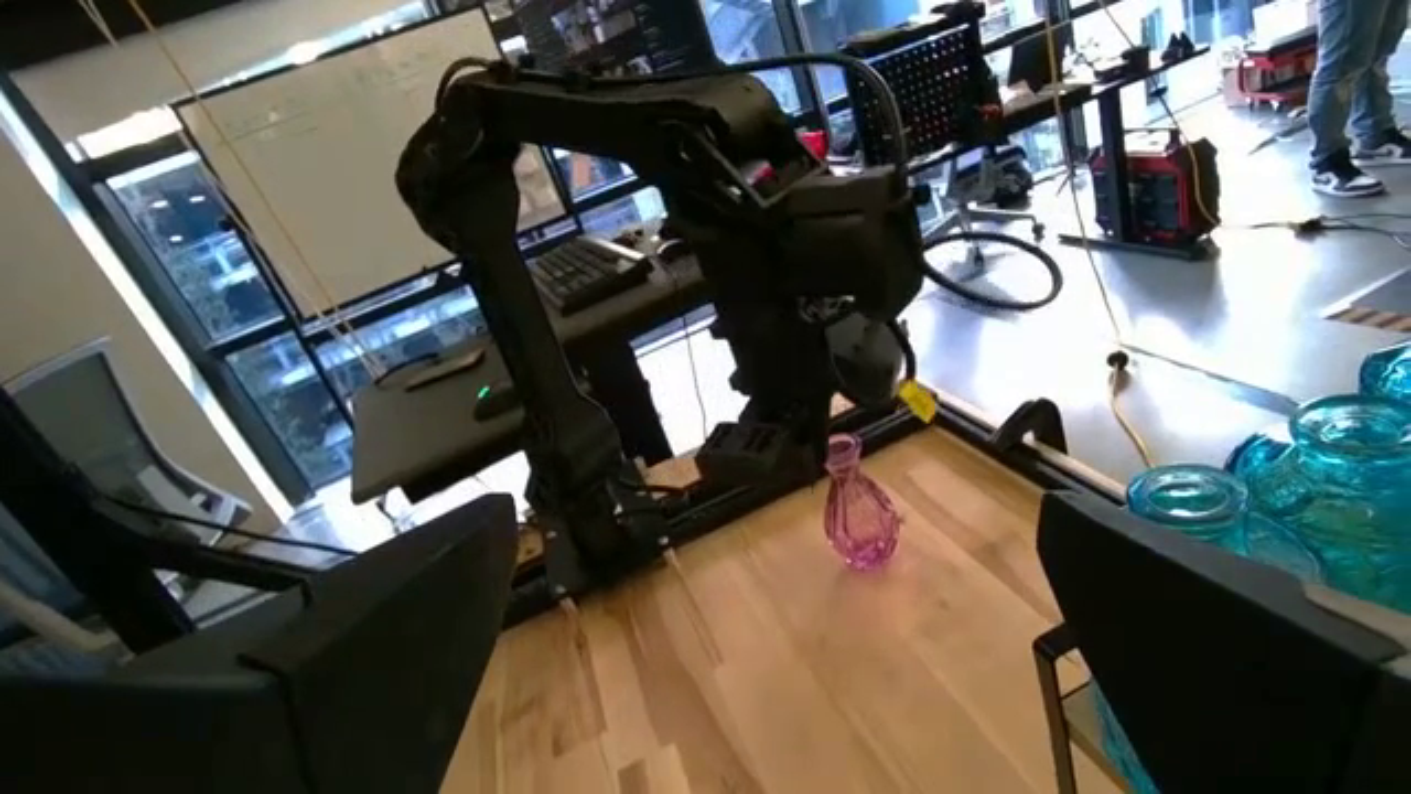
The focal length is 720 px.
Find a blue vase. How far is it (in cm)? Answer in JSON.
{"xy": [1330, 488], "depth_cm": 21.3}
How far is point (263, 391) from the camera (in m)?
3.32
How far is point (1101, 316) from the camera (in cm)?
266.2
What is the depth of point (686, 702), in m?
0.53
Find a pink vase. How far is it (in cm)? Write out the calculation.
Pixel: (860, 519)
Opposite edges: (827, 502), (891, 502)
Size in the image = 891 - 827 = 64 px
Actual size ≈ 5.3 cm
Depth = focal length · actual size / size in the image = 720 · 5.3 / 64 = 59.6 cm
